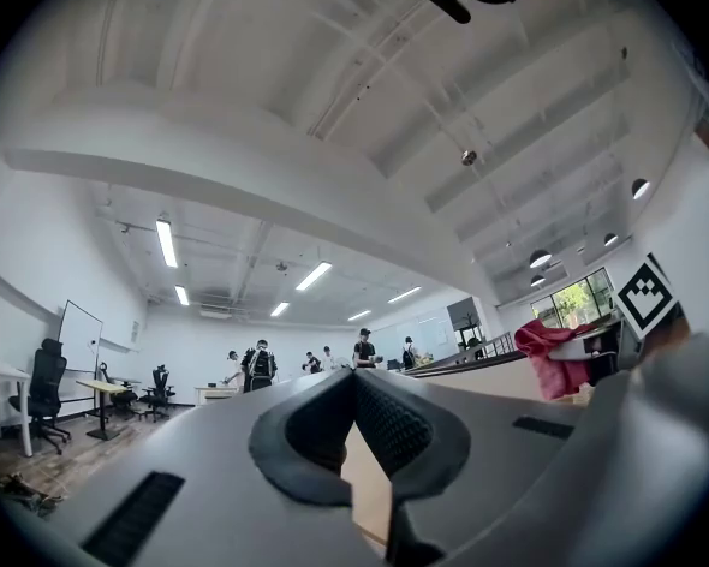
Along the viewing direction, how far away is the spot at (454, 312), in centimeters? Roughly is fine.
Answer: ~491 centimeters
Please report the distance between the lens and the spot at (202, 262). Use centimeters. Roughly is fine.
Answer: ~317 centimeters
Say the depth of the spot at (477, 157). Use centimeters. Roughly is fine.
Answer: ~239 centimeters
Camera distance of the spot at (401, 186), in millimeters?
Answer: ~2775 millimeters
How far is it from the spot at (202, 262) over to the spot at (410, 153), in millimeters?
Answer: ~4362 millimeters
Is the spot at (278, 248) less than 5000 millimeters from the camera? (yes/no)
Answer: yes
